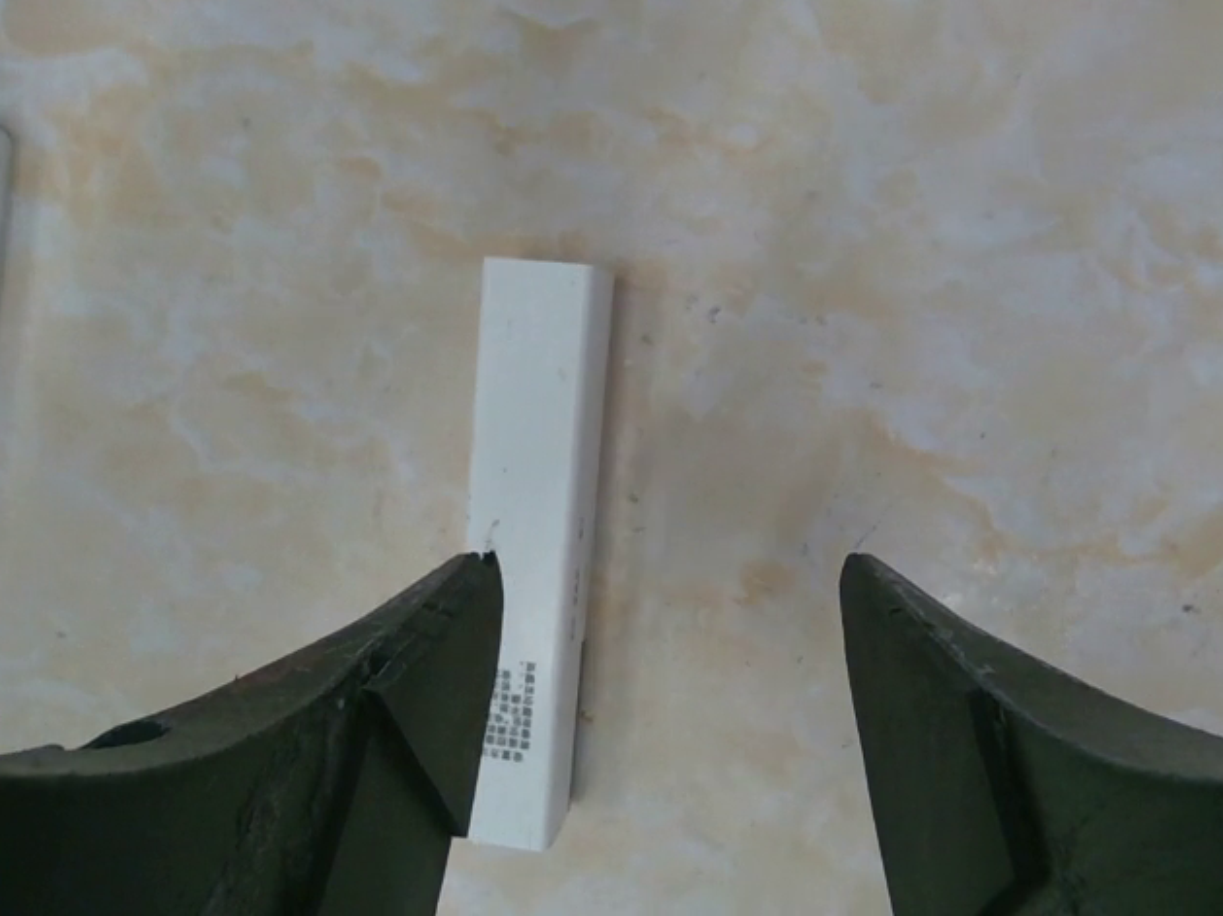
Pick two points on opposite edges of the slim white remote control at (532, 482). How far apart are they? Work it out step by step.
Physical size: about 15.0 cm
Edge pixels: (506, 846), (549, 263)
Apparent size = sqrt((549 - 506)^2 + (846 - 263)^2) = 585 px
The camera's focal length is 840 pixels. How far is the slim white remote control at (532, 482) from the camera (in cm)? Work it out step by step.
Distance from the camera = focal length * physical size / apparent size = 840 * 15.0 / 585 = 21.5 cm
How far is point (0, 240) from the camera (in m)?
0.246
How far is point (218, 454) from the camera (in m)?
0.245
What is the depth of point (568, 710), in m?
0.227
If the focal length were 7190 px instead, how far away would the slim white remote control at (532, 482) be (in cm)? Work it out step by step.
Distance from the camera = focal length * physical size / apparent size = 7190 * 15.0 / 585 = 184.4 cm
